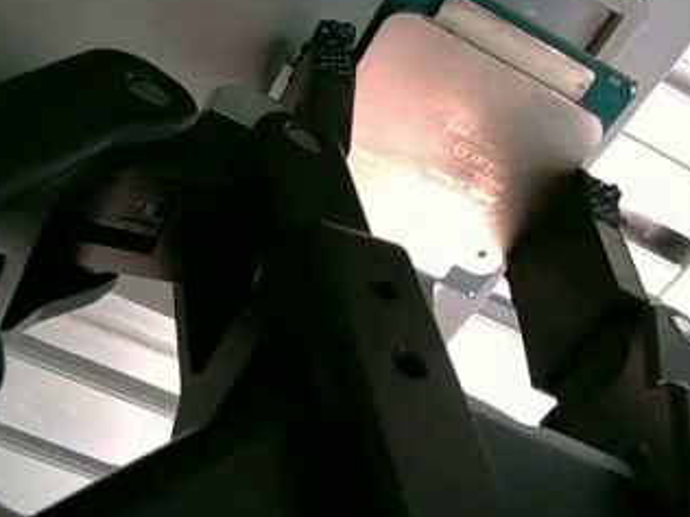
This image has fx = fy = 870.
The image puts pixel <405, 206> at a depth of 151 mm.
The range from the camera to pixel <357, 97> is 140 mm.
Seen from the camera, pixel <453, 145> lies at a depth of 144 mm.
The segment joining pixel <357, 97> and pixel <350, 103> has a length of 13 mm.
The camera is separated from pixel <450, 485> by 69 mm.
From the camera's viewpoint, the closer of pixel <350, 103> and pixel <64, 136> is pixel <64, 136>.
Straight-line distance, pixel <64, 136> to pixel <453, 145>: 70 mm.
Measured from the camera, pixel <542, 511> is 79 mm away.
